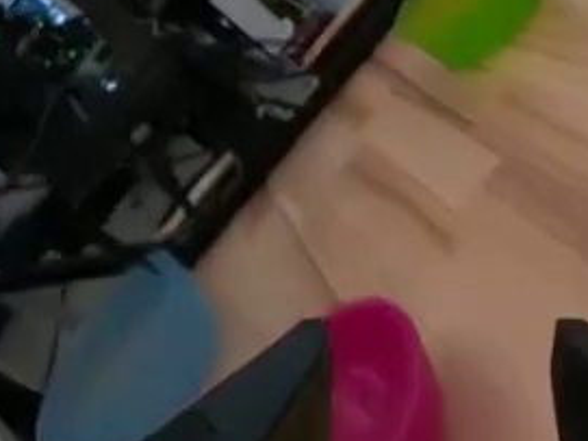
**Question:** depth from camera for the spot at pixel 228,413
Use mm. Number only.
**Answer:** 72

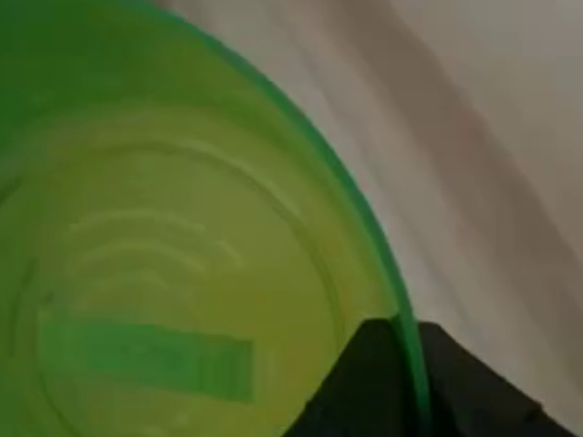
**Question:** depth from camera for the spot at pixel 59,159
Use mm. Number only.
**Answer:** 152

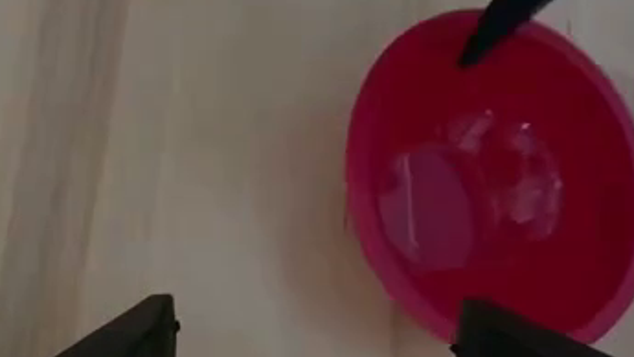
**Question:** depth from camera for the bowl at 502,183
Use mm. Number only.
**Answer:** 242

